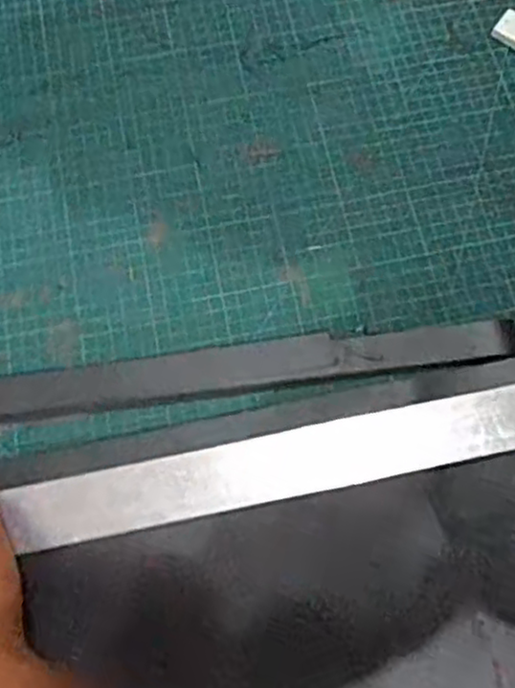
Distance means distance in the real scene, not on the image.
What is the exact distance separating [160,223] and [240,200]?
0.202ft

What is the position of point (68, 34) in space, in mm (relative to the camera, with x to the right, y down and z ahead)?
(-154, -251, 516)

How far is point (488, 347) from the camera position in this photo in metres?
0.47

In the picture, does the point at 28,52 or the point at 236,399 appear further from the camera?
the point at 28,52

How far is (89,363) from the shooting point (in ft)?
1.55

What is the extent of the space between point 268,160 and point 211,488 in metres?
0.23

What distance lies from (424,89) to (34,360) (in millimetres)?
353

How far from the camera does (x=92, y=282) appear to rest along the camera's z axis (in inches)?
18.92

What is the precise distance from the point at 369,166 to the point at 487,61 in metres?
0.13

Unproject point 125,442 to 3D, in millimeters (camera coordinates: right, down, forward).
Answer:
(-85, 60, 458)

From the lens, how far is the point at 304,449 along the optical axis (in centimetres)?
45.8

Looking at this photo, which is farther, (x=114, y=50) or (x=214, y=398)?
(x=114, y=50)

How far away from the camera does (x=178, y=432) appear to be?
459 mm

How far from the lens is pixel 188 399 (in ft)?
1.53

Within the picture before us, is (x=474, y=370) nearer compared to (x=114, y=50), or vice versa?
(x=474, y=370)

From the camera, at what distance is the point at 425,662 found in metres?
0.45

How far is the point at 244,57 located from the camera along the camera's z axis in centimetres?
51.4

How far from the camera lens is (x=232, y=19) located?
52.0cm

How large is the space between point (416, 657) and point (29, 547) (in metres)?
0.24

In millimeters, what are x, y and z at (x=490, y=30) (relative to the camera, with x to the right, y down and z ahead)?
(189, -252, 521)

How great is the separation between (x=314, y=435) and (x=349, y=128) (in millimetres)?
228
